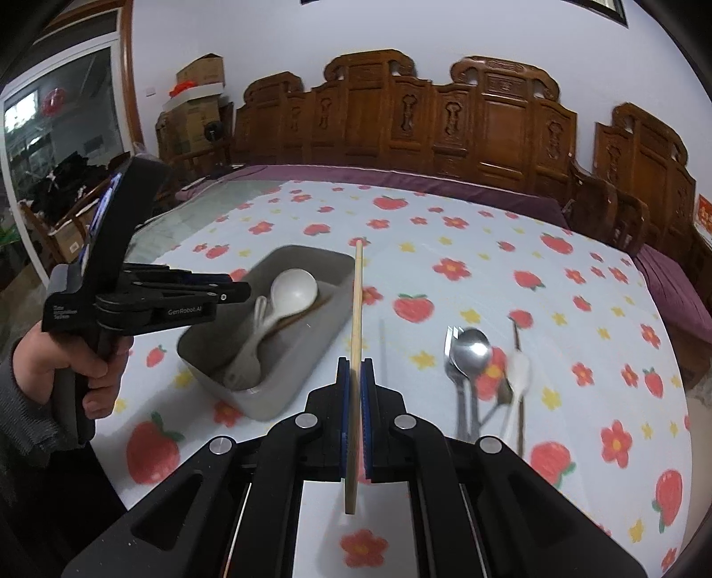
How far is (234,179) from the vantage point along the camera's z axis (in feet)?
4.493

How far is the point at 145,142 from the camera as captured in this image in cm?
137.9

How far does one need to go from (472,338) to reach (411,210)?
1.236 feet

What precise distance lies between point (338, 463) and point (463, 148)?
51.96 inches

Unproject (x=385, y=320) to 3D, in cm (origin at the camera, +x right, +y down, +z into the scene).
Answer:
(3.6, 2.4, 31.9)

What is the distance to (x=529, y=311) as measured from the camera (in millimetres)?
311

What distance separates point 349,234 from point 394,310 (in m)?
0.212

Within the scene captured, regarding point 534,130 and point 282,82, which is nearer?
point 534,130

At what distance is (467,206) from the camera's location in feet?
1.880

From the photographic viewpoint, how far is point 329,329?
11.11 inches

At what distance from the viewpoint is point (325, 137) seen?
1338mm

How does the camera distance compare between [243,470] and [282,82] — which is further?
[282,82]

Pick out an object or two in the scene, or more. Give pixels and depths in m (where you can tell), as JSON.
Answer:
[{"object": "small white spoon", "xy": [518, 373], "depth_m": 0.226}, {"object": "metal spoon", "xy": [471, 351], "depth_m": 0.250}, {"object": "tray", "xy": [307, 360], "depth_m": 0.253}, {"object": "pale wooden chopstick", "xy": [356, 311]}]

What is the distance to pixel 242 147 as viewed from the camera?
1.636 metres

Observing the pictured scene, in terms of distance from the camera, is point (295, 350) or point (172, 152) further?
point (172, 152)

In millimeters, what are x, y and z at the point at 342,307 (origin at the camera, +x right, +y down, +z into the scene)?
(-13, 8, 297)

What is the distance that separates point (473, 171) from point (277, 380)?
1227 mm

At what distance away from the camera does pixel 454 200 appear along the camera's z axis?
1.973ft
